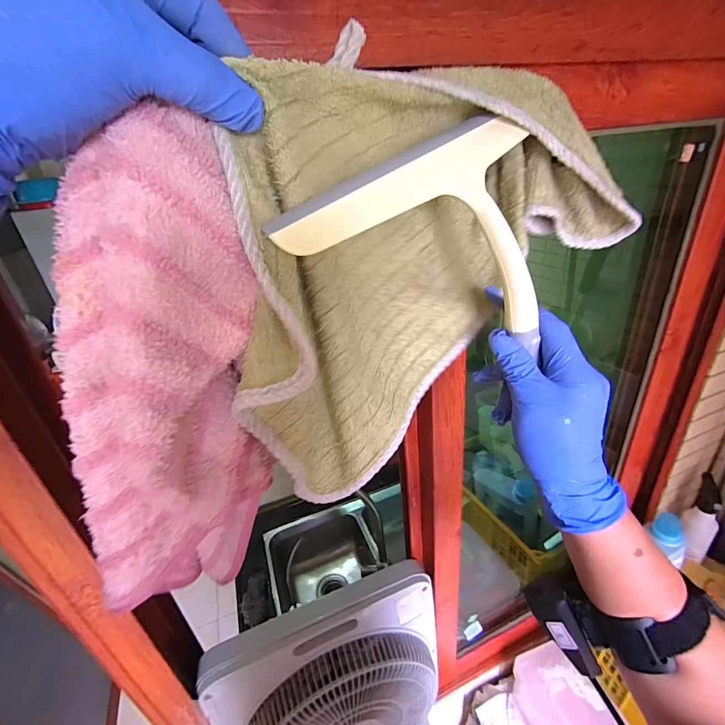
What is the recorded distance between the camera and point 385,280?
24.4cm

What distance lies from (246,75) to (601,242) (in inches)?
11.18

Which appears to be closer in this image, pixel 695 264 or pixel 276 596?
pixel 695 264

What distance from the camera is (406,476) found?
1.807ft

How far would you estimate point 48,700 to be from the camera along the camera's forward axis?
1463 millimetres

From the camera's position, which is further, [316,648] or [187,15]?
[316,648]

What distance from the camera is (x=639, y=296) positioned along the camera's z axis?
609mm

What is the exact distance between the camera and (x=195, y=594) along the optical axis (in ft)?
6.153

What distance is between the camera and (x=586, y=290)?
3.403 ft

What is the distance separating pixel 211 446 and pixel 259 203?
0.127m

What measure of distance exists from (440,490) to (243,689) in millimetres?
428

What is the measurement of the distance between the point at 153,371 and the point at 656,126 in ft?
1.826

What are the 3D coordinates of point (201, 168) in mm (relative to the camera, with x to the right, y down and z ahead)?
(-70, -84, 157)

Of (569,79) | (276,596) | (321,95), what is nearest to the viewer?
(321,95)

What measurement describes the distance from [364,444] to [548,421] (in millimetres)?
116

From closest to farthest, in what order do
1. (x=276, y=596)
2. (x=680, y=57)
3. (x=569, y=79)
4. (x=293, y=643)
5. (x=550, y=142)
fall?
1. (x=550, y=142)
2. (x=569, y=79)
3. (x=680, y=57)
4. (x=293, y=643)
5. (x=276, y=596)

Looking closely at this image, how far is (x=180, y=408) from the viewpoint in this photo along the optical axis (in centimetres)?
16.4

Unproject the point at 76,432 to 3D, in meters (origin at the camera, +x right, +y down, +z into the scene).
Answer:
(-0.140, 0.034, 0.179)

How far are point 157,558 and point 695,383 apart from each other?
87.5 cm

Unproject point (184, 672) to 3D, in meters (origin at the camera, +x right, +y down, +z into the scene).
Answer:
(-0.253, 0.439, 0.519)

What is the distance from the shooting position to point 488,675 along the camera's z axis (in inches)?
35.06

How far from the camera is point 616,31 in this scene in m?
0.338

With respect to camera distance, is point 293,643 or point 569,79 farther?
point 293,643
